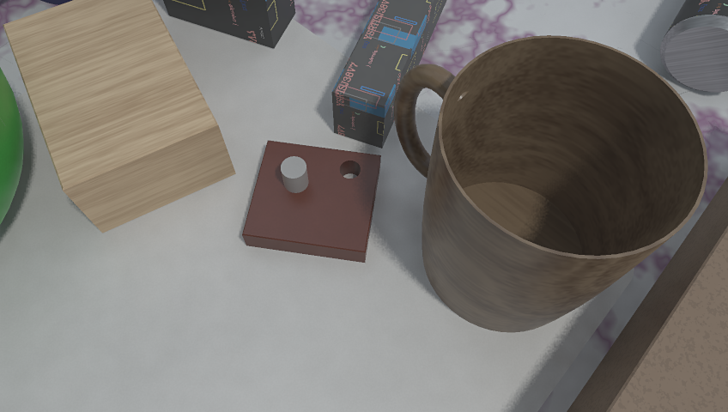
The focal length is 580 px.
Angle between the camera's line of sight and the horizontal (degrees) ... 63
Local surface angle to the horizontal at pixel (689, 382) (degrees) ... 0
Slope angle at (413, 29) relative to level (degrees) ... 1
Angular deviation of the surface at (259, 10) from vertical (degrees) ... 0
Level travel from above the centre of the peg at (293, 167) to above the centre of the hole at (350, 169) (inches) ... 1
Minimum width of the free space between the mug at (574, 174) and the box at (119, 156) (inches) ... 3
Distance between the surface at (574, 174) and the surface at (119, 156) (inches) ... 8
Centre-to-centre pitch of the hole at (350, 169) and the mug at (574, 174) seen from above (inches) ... 3
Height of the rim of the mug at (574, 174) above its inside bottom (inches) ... 4
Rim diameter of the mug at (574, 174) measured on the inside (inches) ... 4
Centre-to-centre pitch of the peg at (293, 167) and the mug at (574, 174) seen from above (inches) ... 4
